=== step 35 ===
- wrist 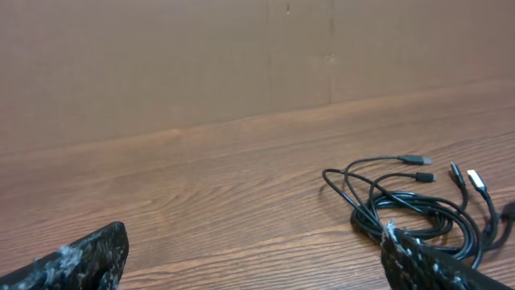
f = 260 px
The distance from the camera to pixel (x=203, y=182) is 16 inches.
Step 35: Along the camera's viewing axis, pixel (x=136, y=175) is 18 inches out.
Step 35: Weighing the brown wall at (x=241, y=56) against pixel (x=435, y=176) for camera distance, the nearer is pixel (x=435, y=176).
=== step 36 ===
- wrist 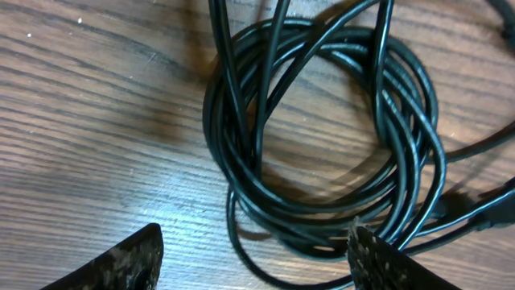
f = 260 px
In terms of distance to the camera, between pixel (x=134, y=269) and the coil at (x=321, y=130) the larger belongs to the coil at (x=321, y=130).
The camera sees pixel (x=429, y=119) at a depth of 5 inches.
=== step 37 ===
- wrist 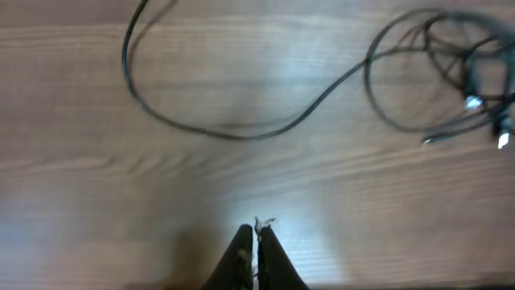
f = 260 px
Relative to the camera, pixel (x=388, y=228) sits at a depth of 14 inches.
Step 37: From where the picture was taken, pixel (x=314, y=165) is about 13 inches away.
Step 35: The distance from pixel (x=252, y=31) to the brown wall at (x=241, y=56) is 2 inches.
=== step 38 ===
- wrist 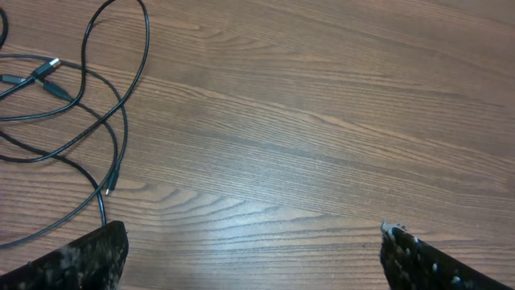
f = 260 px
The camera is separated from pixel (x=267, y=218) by 14 inches.
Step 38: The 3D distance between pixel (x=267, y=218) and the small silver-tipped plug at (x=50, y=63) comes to 15 inches.
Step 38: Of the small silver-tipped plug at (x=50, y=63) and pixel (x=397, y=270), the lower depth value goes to pixel (x=397, y=270).
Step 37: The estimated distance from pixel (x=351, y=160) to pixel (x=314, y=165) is 2 inches.
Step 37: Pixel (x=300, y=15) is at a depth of 12 inches.
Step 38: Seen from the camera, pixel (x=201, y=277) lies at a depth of 13 inches.
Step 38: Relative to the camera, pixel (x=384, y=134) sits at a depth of 18 inches.
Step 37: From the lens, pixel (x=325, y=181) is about 13 inches away.
